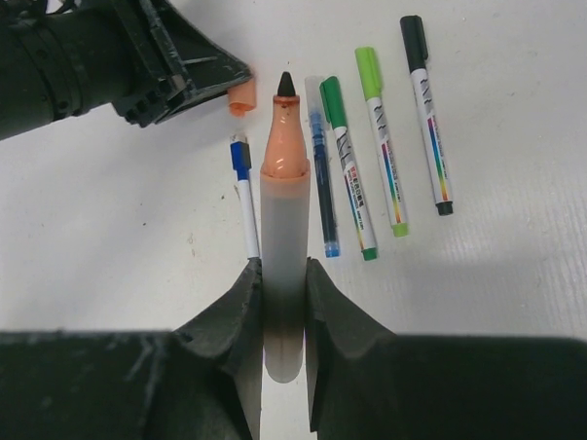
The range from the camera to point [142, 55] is 0.235 meters.
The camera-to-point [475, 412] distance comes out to 0.030 meters.
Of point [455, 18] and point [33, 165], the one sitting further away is point [33, 165].
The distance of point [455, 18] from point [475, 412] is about 0.285 meters.
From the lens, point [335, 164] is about 0.288 meters away.
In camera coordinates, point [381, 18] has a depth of 0.280 meters.
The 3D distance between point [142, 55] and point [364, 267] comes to 0.202 meters.
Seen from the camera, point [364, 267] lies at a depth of 0.269 meters.
